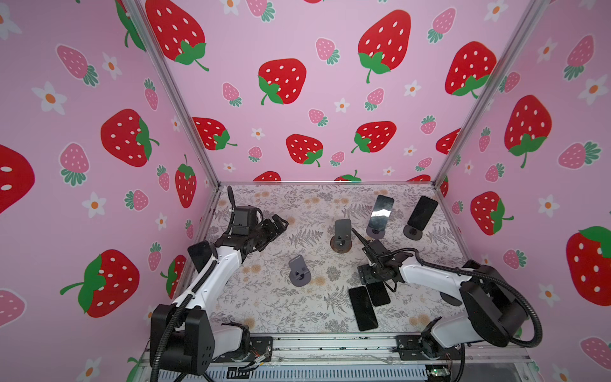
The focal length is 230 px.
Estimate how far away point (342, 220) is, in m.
0.928
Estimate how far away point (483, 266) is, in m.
0.492
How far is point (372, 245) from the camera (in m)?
0.728
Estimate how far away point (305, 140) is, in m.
1.080
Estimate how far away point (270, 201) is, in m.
1.166
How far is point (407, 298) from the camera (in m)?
0.860
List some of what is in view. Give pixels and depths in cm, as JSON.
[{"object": "grey stand", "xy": [300, 276], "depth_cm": 85.9}, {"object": "black phone far right stand", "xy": [425, 208], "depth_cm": 93.4}, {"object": "grey stand under reflective phone", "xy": [375, 233], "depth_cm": 103.9}, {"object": "reflective phone blue edge", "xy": [380, 219], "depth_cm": 97.3}, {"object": "dark stand", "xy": [413, 233], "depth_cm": 103.8}]
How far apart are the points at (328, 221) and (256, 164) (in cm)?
46.8
